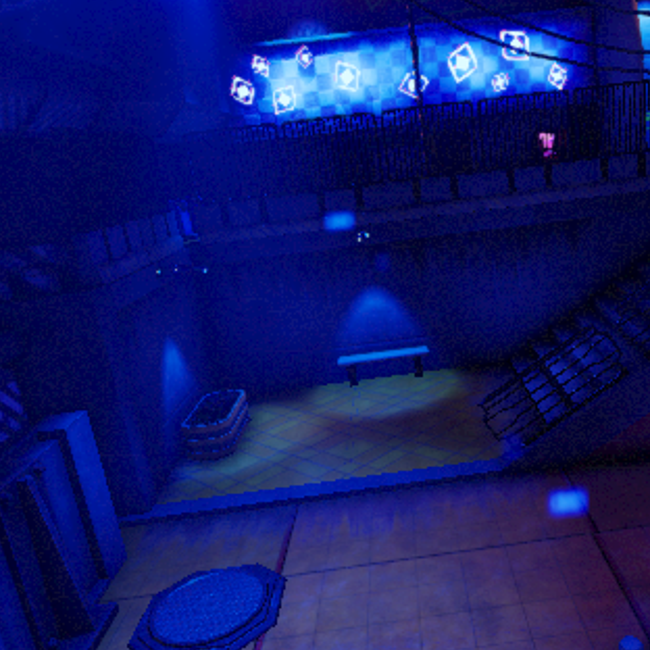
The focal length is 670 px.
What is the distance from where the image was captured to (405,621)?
8.82 meters

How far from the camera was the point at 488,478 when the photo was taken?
12.1 meters

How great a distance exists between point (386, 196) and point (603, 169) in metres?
5.79

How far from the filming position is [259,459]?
579 inches

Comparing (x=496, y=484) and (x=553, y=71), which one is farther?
(x=553, y=71)

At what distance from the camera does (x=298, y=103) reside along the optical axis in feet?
76.4

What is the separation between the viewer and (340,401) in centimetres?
1735

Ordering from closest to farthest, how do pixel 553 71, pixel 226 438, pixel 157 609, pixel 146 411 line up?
pixel 157 609, pixel 146 411, pixel 226 438, pixel 553 71

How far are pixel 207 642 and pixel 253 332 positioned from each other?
1032 centimetres

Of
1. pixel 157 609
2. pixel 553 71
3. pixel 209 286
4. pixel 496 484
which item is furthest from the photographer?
pixel 553 71

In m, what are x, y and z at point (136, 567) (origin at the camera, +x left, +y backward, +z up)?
(2.99, -11.60, -4.02)

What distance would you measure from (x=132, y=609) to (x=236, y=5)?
64.8 ft

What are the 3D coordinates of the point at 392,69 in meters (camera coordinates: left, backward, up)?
(-2.45, -22.68, 8.60)

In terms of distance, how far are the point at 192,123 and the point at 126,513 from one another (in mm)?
11818

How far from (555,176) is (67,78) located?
1154cm

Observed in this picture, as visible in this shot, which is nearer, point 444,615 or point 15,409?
point 444,615

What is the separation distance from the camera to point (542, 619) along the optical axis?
27.1 feet

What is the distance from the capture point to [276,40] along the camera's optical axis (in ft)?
74.7

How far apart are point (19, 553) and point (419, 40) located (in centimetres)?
1942

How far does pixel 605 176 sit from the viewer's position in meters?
16.8

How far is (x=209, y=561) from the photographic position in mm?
11317

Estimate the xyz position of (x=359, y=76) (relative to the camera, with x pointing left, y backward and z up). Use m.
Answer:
(-1.34, -22.85, 8.38)

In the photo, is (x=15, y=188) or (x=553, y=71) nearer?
(x=15, y=188)
